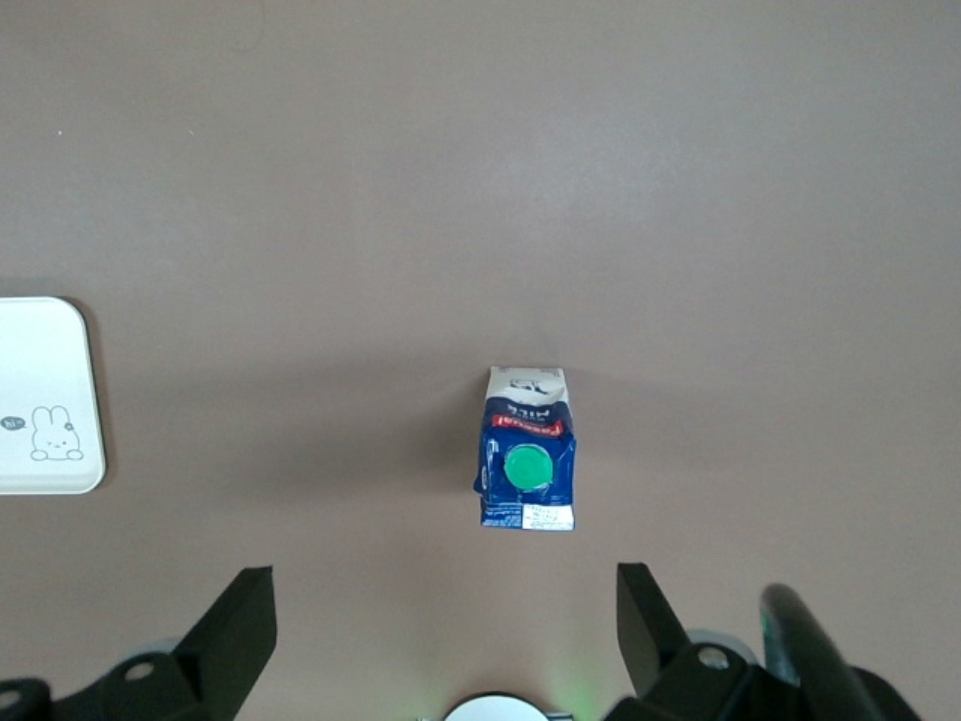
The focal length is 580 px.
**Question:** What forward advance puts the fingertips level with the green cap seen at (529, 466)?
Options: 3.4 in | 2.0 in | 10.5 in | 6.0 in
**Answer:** 10.5 in

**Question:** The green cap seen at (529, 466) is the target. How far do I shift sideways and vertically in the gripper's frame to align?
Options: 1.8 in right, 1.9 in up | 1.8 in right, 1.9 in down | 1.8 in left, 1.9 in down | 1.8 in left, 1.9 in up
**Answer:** 1.8 in right, 1.9 in down

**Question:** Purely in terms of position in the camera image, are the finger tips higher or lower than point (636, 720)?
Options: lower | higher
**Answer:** higher

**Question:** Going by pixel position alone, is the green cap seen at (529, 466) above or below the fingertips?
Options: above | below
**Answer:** above

